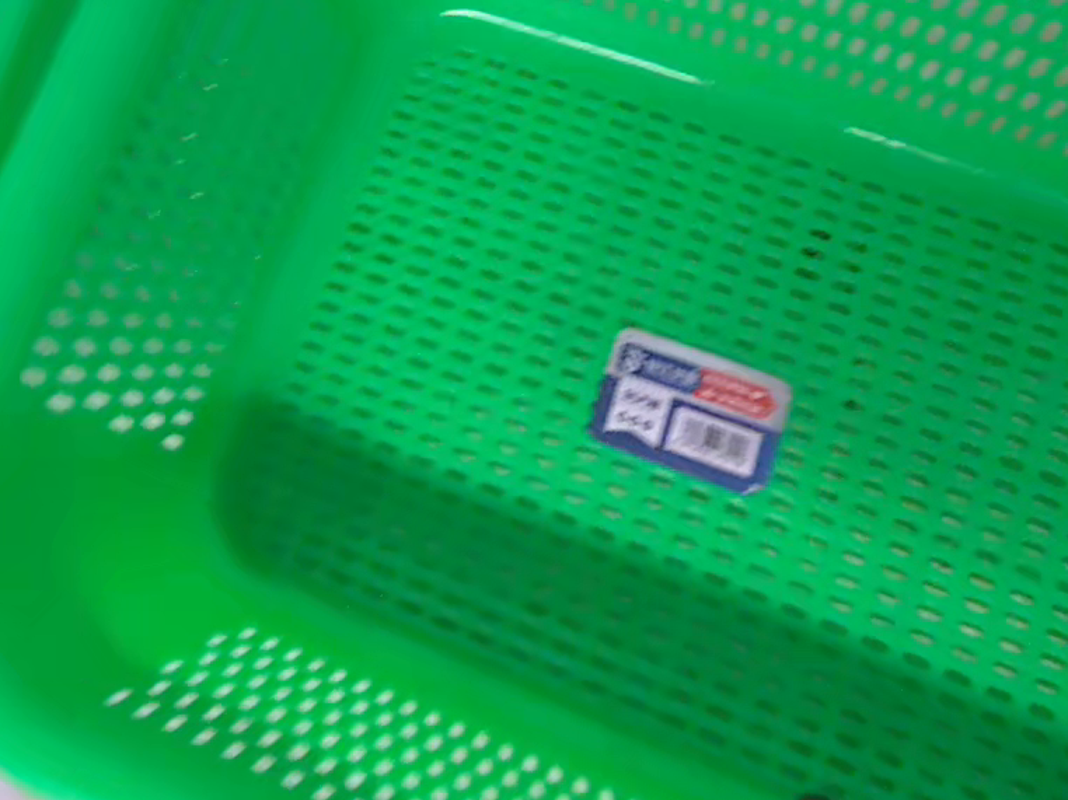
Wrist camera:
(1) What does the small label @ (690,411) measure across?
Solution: Around 34 millimeters
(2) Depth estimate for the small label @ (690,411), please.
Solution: Around 287 millimeters
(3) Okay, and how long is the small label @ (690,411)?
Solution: Around 55 millimeters
